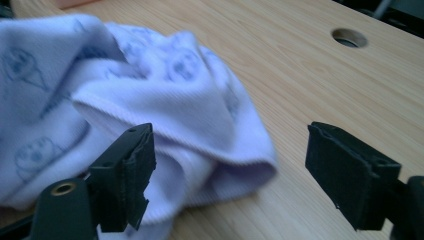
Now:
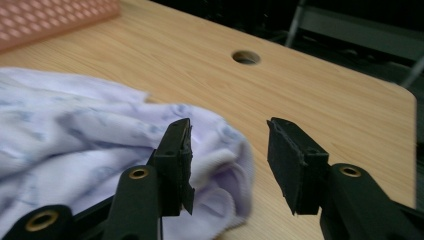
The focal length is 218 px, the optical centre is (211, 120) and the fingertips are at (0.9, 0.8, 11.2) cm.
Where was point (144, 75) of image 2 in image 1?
[230, 44]
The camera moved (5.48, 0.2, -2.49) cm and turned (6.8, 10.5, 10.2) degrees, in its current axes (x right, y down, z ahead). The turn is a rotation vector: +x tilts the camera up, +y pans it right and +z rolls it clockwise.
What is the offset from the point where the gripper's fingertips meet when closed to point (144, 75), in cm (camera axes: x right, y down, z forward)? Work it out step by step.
Same point in image 1: (230, 44)
Lens distortion: small
Without the rotation = (230, 44) rotated by (-6.8, -10.5, -10.2) degrees = (179, 73)
Disparity in x = 179 - 144 = 35 px
Pixels from centre = 179 - 211 = -32 px
Depth = (focal length * move right - pixels from centre * move ahead) / disparity = (218 * 5.48 - (-32) * (-2.49)) / 35 = (1194.64 - 79.68) / 35 = 1114.96 / 35 = 31.9 cm
Right of the camera = (x - centre x) * depth / focal length = (144 - 211) * 31.9 / 218 = -9.8 cm
Down from the camera = (y - centre y) * depth / focal length = (75 - 120) * 31.9 / 218 = -6.6 cm
Offset = (right, down, depth) - fingertips = (-9.8, -6.6, 31.9) - (0.9, 0.8, 11.2) = (-10.7, -7.4, 20.7) cm
Between the fingers? no
